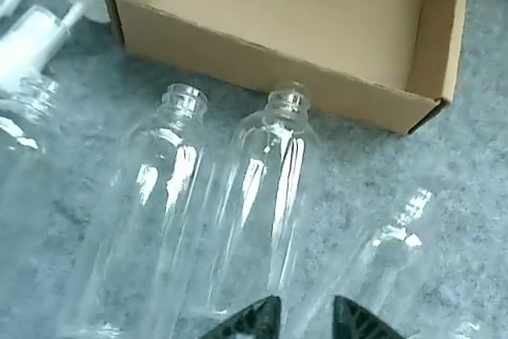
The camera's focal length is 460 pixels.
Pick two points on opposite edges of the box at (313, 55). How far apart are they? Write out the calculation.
Real size ≈ 15.1 cm
Endpoints: (138, 55), (460, 55)
Size in the image = 460 - 138 = 322 px
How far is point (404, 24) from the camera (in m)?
0.263
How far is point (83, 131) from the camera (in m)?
0.207
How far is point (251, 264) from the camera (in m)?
0.214
